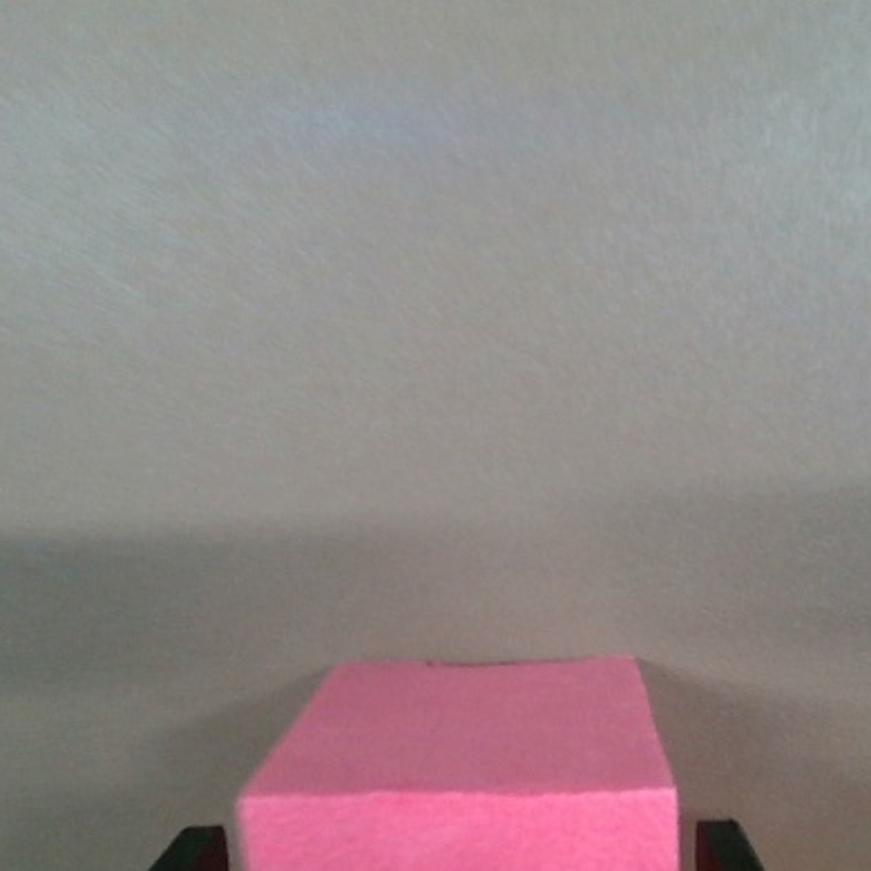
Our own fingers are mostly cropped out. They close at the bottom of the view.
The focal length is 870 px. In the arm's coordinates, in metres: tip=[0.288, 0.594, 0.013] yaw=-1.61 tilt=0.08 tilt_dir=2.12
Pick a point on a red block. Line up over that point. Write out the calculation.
Red block: pixel (454, 847)
Spot straight below the gripper: (464, 841)
Gap right in the picture ≈ 0.004 m
Gap up in the picture ≈ 0.020 m
Picture right, in the arm's axes = (cos(yaw), sin(yaw)) = (cos(-1.61), sin(-1.61)) = (-0.039, -0.999)
Picture up, in the arm's axes = (-sin(yaw), cos(yaw)) = (0.999, -0.039)
Move = gap right × picture right + gap up × picture up = 0.004 × (-0.039, -0.999) + 0.020 × (0.999, -0.039) = (0.020, -0.005) m
Target = tip + move = (0.288, 0.594) + (0.020, -0.005) = (0.308, 0.589) m
Distance to move = √(0.020² + (-0.005)²) = 0.021 m
Lined up before moving (within 0.02 m)? 0.021 ≥ 0.02, so no
